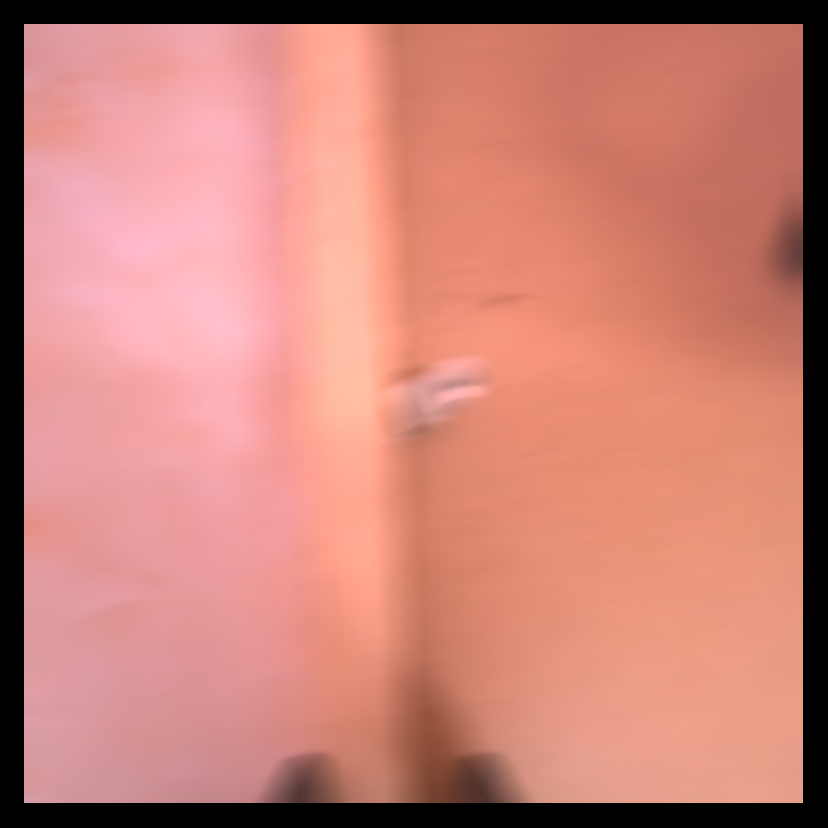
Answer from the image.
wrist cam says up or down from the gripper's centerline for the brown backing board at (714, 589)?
up

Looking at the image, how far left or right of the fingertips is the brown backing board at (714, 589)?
right 6 cm

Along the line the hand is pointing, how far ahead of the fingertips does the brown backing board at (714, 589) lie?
2 cm

